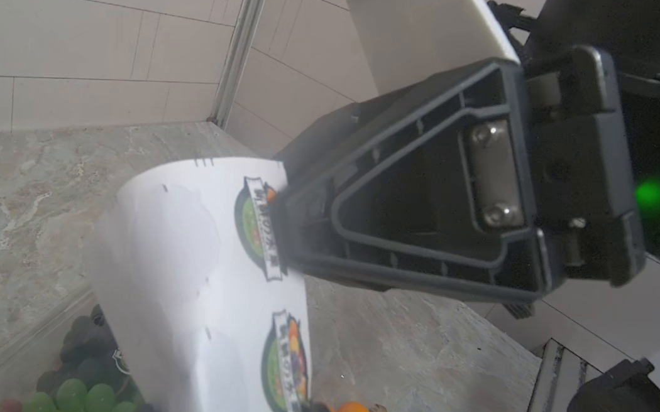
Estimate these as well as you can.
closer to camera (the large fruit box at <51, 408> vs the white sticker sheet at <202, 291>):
The white sticker sheet
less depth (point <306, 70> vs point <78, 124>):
Point <78, 124>
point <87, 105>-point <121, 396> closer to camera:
Point <121, 396>
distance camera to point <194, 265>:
3.4 in
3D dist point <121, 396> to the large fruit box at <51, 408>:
1.6 in
